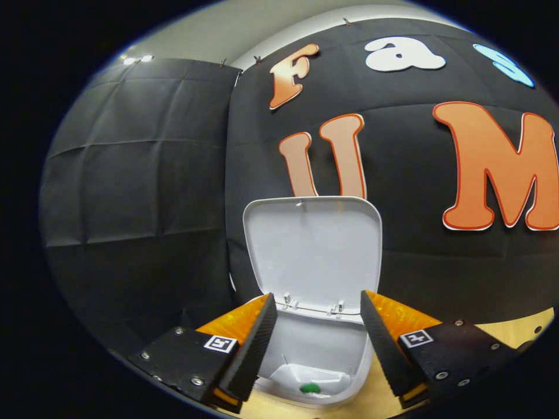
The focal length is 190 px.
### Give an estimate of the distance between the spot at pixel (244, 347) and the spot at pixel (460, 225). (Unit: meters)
Roughly 0.424 meters.

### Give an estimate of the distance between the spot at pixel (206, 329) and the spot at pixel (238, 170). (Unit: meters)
Roughly 0.599 meters.

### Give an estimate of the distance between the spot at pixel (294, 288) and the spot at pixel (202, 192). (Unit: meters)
Roughly 0.549 meters.

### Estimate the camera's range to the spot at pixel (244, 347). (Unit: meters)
Roughly 0.073 meters.

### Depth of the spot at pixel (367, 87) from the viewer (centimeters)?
Roughly 34.9 centimeters.

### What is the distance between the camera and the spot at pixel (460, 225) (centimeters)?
Roughly 24.1 centimeters.

